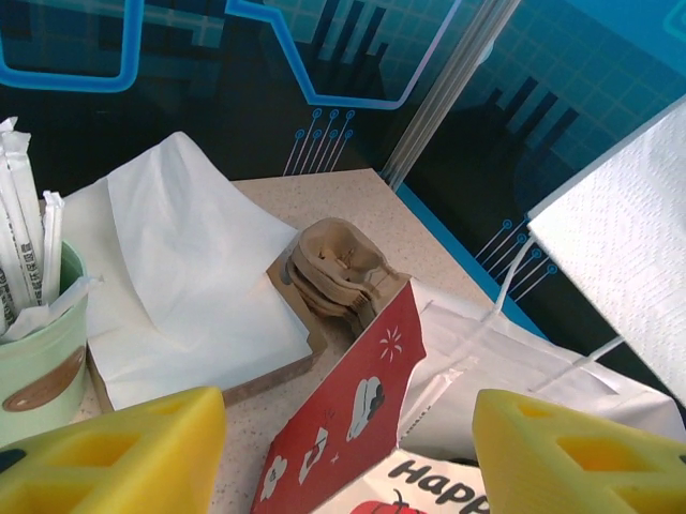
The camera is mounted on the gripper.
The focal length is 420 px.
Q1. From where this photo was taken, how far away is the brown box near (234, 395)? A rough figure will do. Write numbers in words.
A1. forty centimetres

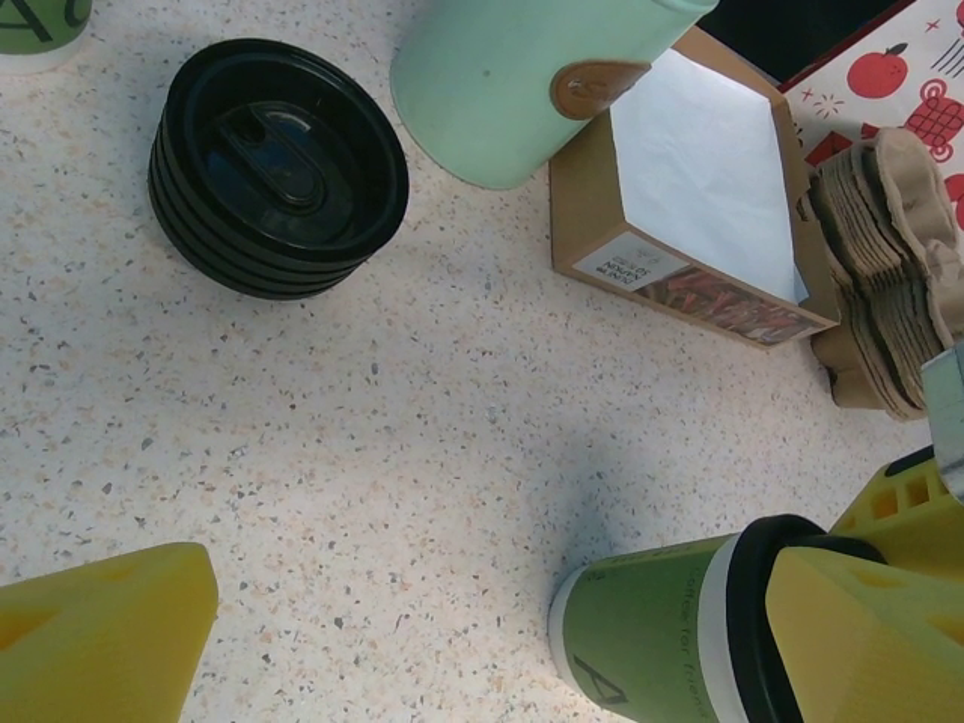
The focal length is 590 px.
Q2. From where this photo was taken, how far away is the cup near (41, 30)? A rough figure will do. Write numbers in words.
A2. twenty-one centimetres

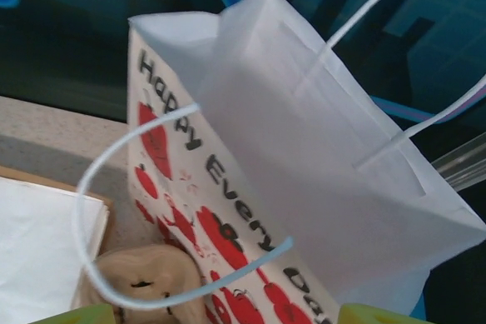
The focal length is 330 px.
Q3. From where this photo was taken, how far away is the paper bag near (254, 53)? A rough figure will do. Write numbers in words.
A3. twenty-two centimetres

